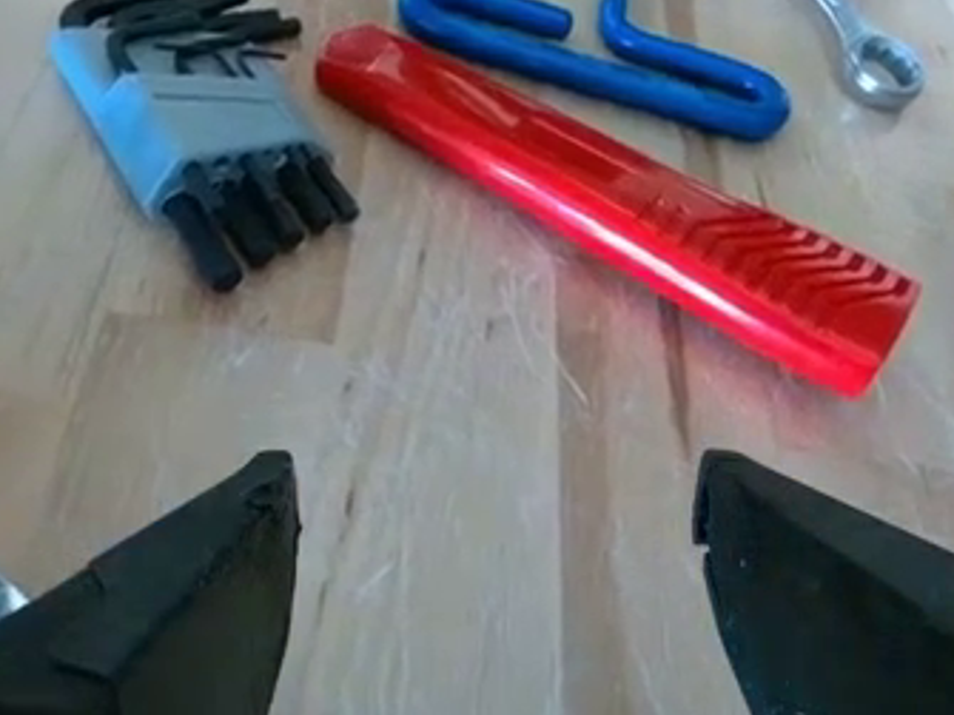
If this photo were cropped to just its left half, would most of the red-handled cutter survive the crop?
Answer: no
Would the horizontal pixel coordinate of the centre be larger than that of the red-handled cutter?
Answer: no
